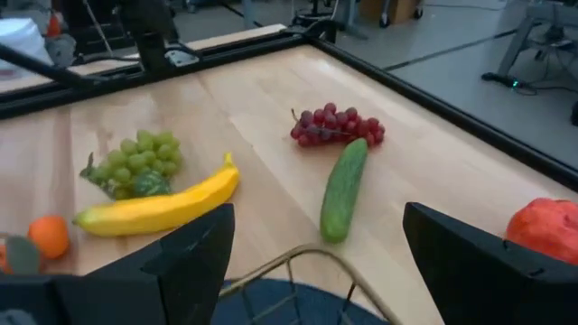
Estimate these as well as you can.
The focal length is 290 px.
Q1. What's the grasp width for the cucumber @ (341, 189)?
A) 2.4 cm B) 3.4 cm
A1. B)

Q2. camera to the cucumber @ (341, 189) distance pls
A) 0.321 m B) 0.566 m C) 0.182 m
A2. A)

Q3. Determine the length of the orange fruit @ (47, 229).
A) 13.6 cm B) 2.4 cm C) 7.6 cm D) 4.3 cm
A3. D)

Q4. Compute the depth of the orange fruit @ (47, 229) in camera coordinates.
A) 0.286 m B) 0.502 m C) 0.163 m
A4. A)

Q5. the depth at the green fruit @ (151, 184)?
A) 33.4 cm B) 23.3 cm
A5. A)

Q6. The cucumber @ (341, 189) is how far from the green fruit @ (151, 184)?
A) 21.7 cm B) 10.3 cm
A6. A)

